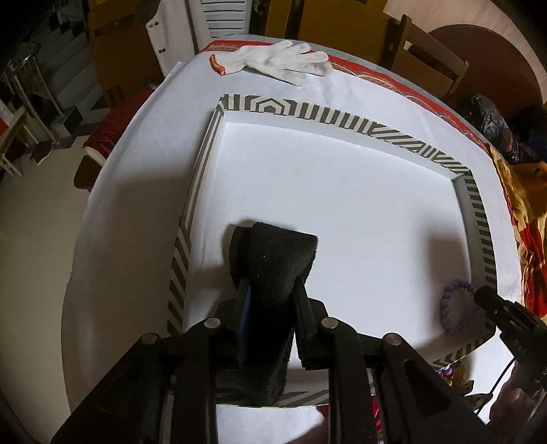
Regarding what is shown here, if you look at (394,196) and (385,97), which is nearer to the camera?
(394,196)

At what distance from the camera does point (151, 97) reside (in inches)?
8.38

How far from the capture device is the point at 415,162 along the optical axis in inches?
8.19

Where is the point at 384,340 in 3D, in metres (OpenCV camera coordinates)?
(0.041, 0.041, 0.062)

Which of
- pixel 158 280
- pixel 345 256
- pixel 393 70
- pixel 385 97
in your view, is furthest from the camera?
pixel 393 70

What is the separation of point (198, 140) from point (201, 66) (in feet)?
0.553

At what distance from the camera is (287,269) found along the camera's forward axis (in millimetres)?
122

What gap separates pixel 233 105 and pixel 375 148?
15.5cm

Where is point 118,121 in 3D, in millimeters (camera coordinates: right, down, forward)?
(-589, -409, 552)

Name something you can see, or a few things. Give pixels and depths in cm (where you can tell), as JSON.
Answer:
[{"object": "white glove", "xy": [284, 63], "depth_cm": 23.9}, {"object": "bracelet", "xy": [451, 307]}, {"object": "black velvet cushion", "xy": [277, 260], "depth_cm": 12.4}]

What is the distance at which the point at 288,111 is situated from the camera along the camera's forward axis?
0.562ft

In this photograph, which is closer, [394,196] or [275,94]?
[394,196]

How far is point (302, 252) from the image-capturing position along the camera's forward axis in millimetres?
130

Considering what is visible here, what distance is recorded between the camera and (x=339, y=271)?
15.4cm

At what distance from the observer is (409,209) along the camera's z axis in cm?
18.5

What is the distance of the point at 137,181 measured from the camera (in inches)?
6.13

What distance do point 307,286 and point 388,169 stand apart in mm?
154
